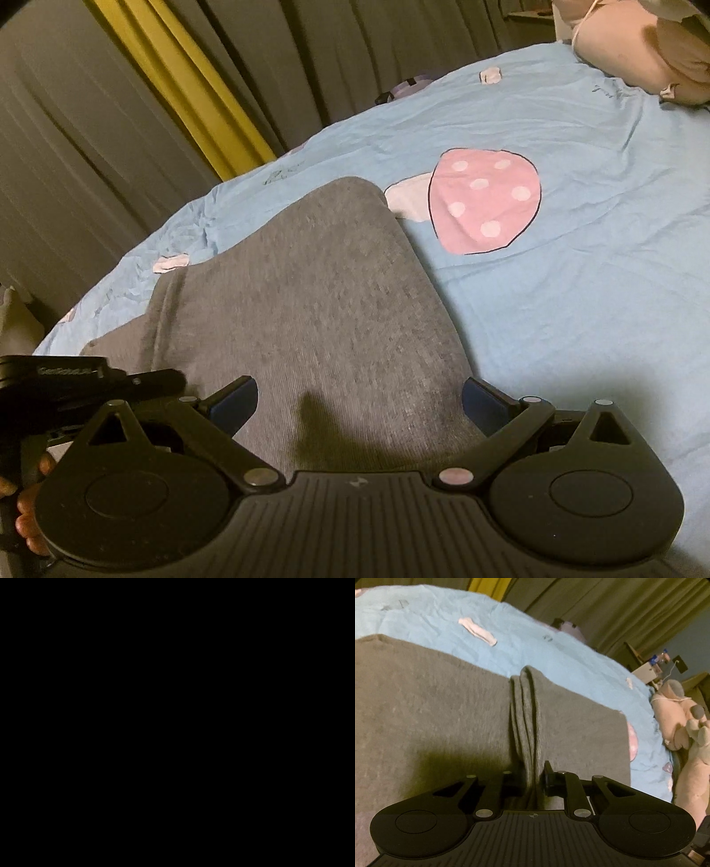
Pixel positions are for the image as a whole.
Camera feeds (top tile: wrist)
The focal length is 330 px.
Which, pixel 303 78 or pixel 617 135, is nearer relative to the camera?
pixel 617 135

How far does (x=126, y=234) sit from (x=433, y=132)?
4.504 feet

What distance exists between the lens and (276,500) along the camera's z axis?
0.05 m

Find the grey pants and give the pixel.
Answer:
[311,302]

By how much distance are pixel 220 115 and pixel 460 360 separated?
1.16m

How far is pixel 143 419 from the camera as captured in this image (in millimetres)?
74

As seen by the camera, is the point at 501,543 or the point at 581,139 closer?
the point at 501,543

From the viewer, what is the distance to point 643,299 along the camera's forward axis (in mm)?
152

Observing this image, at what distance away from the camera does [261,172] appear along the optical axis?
50.5cm

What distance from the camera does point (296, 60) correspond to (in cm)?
92.9

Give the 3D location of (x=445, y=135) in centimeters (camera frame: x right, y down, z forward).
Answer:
(10.0, -19.5, 34.2)

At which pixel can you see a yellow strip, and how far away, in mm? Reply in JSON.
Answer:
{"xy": [191, 85], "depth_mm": 836}

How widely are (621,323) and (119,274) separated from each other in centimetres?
71.6

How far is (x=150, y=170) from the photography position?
1.02 m

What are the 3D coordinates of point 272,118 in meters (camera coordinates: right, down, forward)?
(-0.322, -0.680, 1.070)

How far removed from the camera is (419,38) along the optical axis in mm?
925

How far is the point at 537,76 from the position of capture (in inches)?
13.74

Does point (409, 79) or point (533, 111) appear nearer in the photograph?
point (533, 111)

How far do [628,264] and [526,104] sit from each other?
0.860ft
